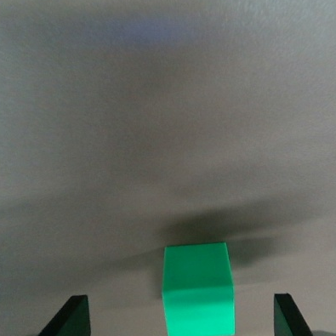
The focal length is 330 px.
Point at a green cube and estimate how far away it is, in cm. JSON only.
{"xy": [199, 293], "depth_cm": 15.8}
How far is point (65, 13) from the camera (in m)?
0.131
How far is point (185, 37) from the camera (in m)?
0.137
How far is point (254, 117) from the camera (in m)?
0.155
